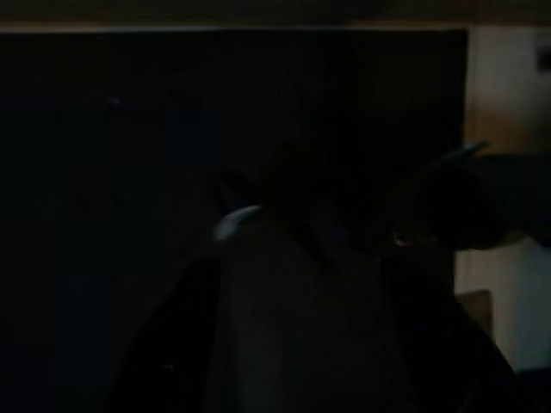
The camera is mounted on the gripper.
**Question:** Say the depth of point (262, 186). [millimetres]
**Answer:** 622

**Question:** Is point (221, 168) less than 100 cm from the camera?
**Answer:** Yes.

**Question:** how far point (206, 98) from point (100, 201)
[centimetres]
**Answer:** 25.3

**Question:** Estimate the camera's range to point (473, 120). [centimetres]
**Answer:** 66.2

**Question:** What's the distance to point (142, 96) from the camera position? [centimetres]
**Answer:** 57.2

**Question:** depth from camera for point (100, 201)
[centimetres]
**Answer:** 60.0

